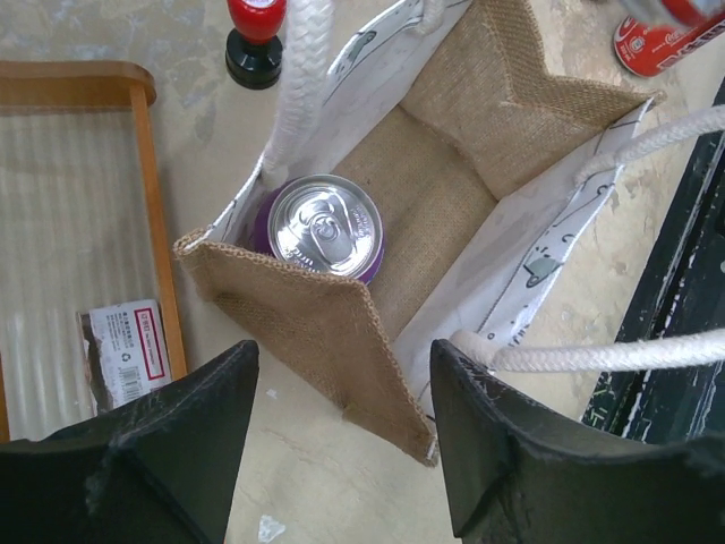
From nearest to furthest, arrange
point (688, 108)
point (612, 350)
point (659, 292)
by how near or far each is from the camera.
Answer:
point (612, 350)
point (659, 292)
point (688, 108)

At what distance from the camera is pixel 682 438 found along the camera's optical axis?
377 millimetres

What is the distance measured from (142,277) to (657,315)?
1.408ft

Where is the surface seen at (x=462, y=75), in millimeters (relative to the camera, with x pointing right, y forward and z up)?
(58, 268, 122)

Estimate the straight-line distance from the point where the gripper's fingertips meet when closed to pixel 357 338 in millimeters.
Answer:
36

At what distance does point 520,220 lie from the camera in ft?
0.894

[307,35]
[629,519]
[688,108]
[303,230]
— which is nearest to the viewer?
[629,519]

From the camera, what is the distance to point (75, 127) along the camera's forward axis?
0.288 meters

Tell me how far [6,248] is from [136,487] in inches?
10.88

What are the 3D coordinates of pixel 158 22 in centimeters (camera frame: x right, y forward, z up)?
(-15.3, 31.7, 18.4)

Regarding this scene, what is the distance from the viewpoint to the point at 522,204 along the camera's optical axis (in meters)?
0.288

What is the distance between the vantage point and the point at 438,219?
0.349m

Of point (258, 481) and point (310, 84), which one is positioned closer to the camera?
point (310, 84)

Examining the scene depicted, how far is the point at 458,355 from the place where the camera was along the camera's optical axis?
12.6 cm

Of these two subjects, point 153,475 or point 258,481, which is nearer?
point 153,475

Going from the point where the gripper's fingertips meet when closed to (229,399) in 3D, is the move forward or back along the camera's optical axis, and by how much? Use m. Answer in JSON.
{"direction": "back", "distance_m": 0.033}

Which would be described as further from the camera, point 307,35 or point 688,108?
point 688,108

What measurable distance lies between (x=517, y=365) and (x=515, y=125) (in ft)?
0.499

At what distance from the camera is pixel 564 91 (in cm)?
21.5

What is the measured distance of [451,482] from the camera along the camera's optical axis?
11.5 cm

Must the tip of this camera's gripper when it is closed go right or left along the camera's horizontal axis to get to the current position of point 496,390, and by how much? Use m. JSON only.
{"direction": "right", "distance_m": 0.037}

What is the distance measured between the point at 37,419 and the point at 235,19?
26.7 cm

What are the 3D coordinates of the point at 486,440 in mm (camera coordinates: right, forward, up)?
(22, 83, -31)

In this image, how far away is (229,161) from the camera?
314 mm

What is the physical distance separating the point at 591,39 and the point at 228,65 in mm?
352

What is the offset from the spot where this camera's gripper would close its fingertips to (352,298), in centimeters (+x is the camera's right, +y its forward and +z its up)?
(0.2, 2.1, 1.6)

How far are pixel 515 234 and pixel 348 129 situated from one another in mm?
128
